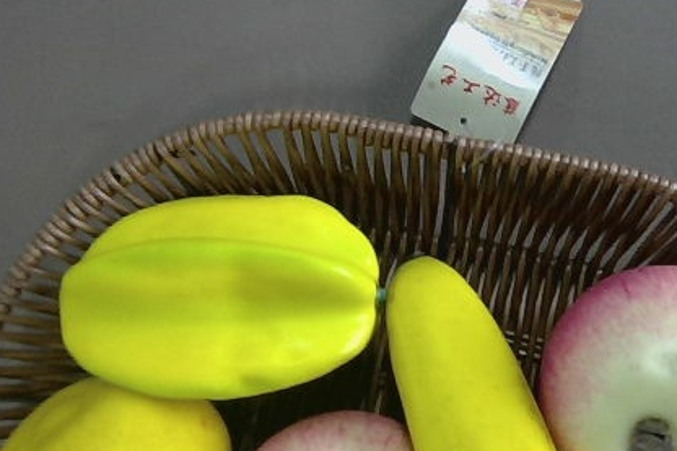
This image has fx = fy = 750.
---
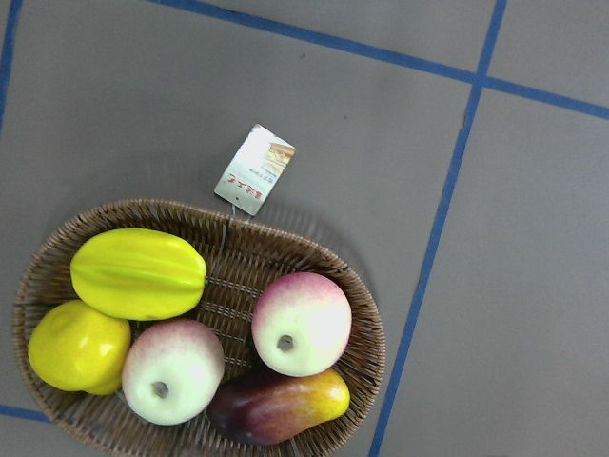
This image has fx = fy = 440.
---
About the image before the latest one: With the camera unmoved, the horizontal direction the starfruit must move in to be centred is right.
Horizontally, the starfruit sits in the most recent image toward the left.
